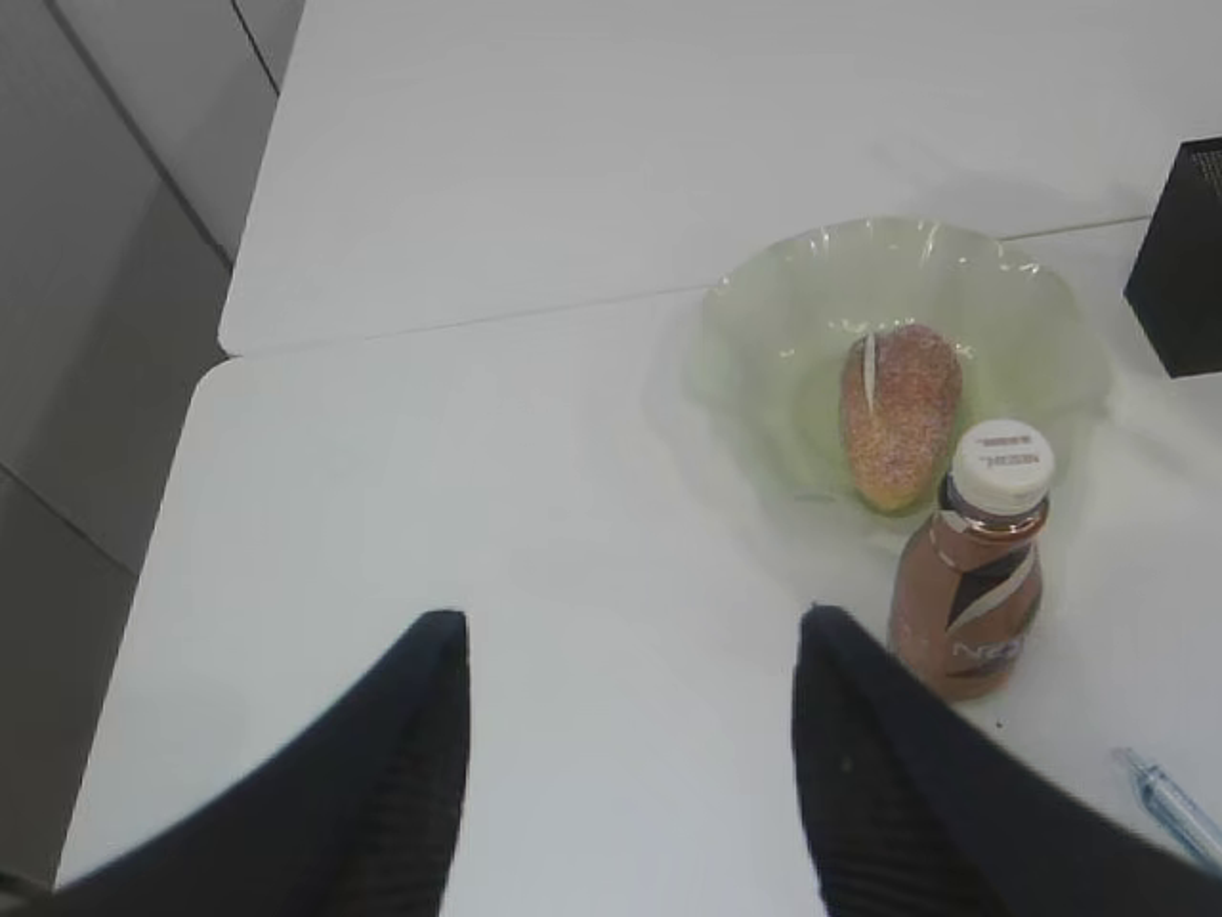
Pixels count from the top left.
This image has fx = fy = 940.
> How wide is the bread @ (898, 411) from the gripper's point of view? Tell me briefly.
A gripper closing on the bread @ (898, 411) needs an opening of about 0.056 meters.
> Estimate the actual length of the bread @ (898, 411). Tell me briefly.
A ruler laid along the bread @ (898, 411) would read about 0.103 meters.
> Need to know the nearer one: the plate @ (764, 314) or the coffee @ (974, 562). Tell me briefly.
Weighing the plate @ (764, 314) against the coffee @ (974, 562) for camera distance, the nearer is the coffee.
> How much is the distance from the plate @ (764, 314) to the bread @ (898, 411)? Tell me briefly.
The straight-line distance between the plate @ (764, 314) and the bread @ (898, 411) is 0.122 meters.
